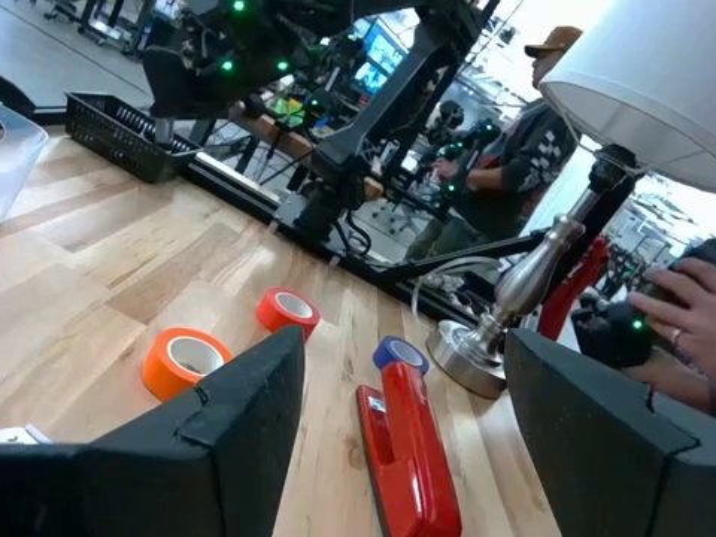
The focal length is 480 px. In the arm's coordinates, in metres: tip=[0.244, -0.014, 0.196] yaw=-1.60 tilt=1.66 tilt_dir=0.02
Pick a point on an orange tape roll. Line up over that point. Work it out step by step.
Orange tape roll: pixel (188, 352)
Going straight down, the gripper lands: below the picture
Error right in the picture: about -0.070 m
Error up in the picture: about 0.237 m
Picture right, in the arm's axes = (cos(yaw), sin(yaw)) = (cos(-1.60), sin(-1.60)) = (-0.029, -1.000)
Picture up, in the arm's axes = (-sin(yaw), cos(yaw)) = (1.000, -0.029)
Move = error right * picture right + error up * picture up = -0.070 * (-0.029, -1.000) + 0.237 * (1.000, -0.029) = (0.239, 0.063) m
Target = tip + move = (0.244, -0.014) + (0.239, 0.063) = (0.483, 0.049) m
Distance to move = sqrt(0.239^2 + 0.063^2) = 0.247 m
Lined up to begin with (within 0.02 m)? 0.247 >= 0.02, so no
